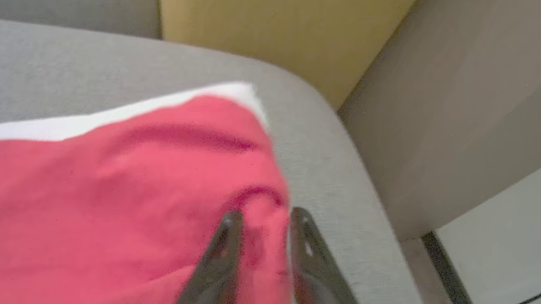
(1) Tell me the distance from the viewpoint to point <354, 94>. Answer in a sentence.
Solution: The estimated depth of point <354, 94> from the camera is 56.8 cm.
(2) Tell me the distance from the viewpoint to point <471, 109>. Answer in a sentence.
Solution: The estimated depth of point <471, 109> from the camera is 40.9 cm.
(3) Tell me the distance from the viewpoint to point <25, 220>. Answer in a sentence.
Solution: The estimated depth of point <25, 220> from the camera is 16.0 cm.
